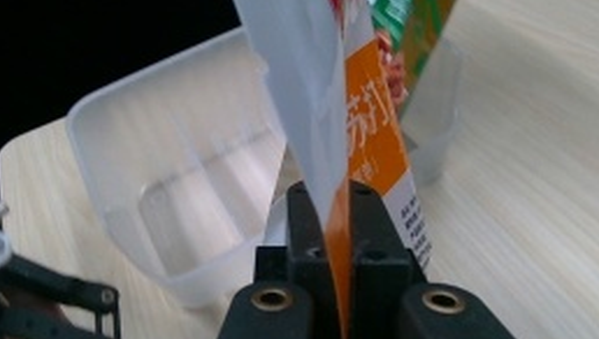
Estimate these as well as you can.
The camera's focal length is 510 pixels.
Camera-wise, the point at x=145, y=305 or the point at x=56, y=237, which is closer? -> The point at x=145, y=305.
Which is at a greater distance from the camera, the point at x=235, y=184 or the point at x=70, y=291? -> The point at x=235, y=184.
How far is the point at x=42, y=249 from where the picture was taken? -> 37.5 cm.
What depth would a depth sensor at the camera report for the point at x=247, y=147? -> 41.6 cm.
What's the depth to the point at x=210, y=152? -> 40.9 cm.
